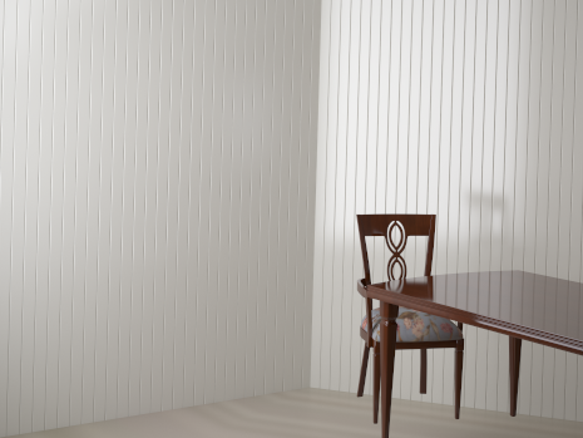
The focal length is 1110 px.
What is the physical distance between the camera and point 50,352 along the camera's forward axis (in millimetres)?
4834

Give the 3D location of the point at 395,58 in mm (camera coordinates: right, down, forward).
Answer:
(490, -759, 5199)

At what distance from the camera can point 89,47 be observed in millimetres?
4761

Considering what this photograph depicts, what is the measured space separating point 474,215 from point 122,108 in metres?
1.66

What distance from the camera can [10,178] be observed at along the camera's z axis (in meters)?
4.65

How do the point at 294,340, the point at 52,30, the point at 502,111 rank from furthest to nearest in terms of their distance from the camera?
the point at 294,340, the point at 502,111, the point at 52,30

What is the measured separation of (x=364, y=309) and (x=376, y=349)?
1.19 m

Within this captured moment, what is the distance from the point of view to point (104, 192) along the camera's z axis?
4.88 meters

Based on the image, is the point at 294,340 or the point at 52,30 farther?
the point at 294,340

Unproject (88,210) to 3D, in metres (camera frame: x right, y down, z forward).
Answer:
(-0.85, -0.04, 4.85)

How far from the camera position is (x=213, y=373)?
207 inches

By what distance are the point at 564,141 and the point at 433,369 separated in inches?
49.1

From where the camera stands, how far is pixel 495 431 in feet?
15.9

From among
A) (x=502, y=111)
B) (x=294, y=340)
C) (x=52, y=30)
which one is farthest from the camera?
(x=294, y=340)

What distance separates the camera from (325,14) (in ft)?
17.5

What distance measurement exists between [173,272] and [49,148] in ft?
2.63

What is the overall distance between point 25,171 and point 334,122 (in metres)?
1.48

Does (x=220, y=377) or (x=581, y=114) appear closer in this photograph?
(x=581, y=114)

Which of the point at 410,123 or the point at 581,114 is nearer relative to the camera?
the point at 581,114

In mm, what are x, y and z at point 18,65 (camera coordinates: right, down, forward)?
(-1104, -626, 4614)

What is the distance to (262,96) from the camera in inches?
206

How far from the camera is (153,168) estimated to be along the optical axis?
4982 mm

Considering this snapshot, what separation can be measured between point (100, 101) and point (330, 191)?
122 centimetres
